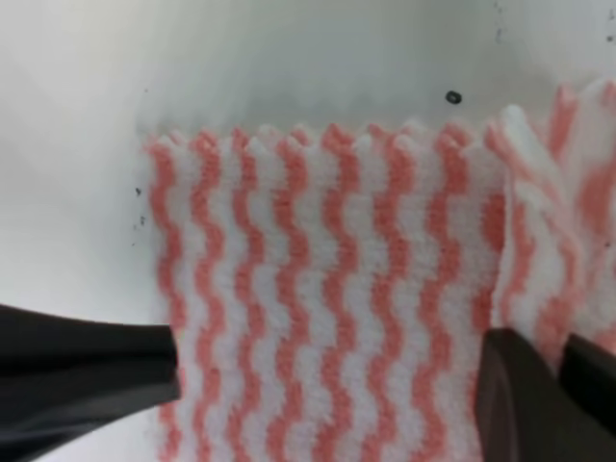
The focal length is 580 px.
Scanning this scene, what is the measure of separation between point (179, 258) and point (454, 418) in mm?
90

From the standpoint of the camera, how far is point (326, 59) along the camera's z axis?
0.159m

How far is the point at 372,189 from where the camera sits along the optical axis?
154 millimetres

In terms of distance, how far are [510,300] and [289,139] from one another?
0.072m

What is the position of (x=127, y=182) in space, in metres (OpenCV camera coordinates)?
(-0.055, -0.021, 0.190)

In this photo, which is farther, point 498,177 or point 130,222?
point 130,222

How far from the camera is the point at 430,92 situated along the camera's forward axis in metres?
0.150

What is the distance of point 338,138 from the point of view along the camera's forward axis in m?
0.158

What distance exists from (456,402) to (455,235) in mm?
43

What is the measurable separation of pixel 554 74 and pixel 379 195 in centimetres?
5.0

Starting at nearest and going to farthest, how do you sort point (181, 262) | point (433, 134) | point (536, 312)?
point (536, 312) → point (433, 134) → point (181, 262)

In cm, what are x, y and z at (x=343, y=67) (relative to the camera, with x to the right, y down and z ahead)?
(1.2, -4.9, 15.8)

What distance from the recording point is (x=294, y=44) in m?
0.162

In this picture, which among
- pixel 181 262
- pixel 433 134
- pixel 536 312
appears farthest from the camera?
pixel 181 262

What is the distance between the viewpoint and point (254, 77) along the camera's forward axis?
16.8 centimetres

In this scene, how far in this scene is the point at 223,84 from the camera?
0.172 meters

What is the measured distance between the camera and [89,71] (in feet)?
0.623

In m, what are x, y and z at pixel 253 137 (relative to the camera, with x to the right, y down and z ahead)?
(-0.013, -0.032, 0.168)

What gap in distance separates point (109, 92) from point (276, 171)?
66 millimetres

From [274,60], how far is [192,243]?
0.058 meters

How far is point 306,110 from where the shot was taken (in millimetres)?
163

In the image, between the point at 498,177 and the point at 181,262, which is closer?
the point at 498,177

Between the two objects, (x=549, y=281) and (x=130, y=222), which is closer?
(x=549, y=281)
